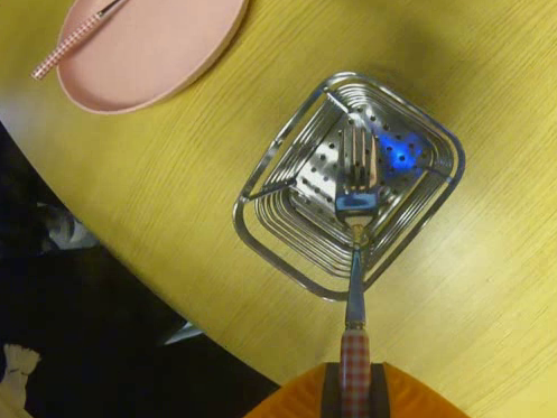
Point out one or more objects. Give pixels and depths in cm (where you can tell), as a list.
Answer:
- pink plate (172,34): 27.1 cm
- fork (356,257)
- square wire cutlery holder (419,202)
- spoon (115,6): 28.0 cm
- round wooden table (553,146): 19.7 cm

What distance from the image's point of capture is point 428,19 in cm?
21.5

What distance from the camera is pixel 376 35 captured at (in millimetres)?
229

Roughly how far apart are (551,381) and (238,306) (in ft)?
0.93

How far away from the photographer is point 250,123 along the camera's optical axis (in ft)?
0.88

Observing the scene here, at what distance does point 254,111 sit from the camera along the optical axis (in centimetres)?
26.6

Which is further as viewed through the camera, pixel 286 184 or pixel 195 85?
pixel 195 85

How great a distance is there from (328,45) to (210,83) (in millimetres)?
97

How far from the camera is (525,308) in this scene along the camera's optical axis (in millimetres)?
217

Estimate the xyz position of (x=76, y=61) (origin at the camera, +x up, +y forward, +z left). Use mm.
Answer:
(168, 300, 212)

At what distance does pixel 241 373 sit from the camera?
0.34 meters

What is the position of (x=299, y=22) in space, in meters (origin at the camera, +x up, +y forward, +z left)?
(0.161, 0.245, -0.008)

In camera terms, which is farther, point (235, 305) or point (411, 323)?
point (235, 305)

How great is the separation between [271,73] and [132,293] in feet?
0.93

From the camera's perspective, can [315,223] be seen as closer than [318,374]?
No

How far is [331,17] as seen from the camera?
0.779 feet

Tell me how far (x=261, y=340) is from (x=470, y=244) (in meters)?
0.19

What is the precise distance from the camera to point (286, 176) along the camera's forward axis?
0.796 ft
